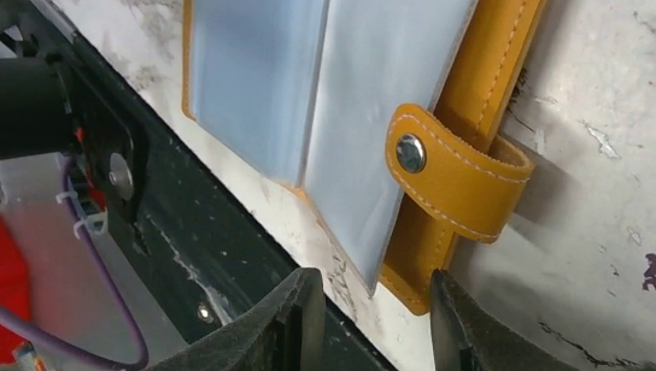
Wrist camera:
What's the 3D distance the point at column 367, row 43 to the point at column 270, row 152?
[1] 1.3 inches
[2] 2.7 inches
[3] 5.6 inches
2

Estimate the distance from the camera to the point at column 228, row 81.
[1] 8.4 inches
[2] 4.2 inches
1

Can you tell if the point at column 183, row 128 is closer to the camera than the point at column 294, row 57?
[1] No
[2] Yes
1

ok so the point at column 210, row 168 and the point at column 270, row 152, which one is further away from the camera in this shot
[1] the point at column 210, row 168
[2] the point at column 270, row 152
1

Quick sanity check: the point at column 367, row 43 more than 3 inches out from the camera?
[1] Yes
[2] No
1

